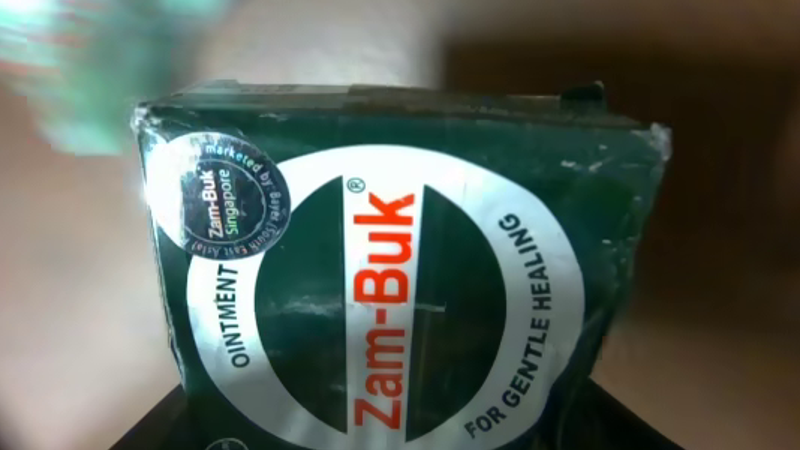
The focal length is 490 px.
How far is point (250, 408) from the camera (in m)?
0.070
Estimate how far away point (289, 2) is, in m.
0.112
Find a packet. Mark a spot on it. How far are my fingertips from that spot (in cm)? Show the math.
Where the fingertips would meet: at (357, 398), depth: about 9.5 cm
Packet: at (397, 227), depth: about 5.9 cm
Ahead = object depth - fingertip depth = 5.9 - 9.5 = -3.6 cm
Right of the fingertips: about 0.5 cm
Down from the fingertips: about -3.4 cm
Distance = sqrt(ahead^2 + right^2 + down^2) = sqrt((-3.6)^2 + 0.5^2 + (-3.4)^2) = 5.0 cm
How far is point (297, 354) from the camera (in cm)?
6.7
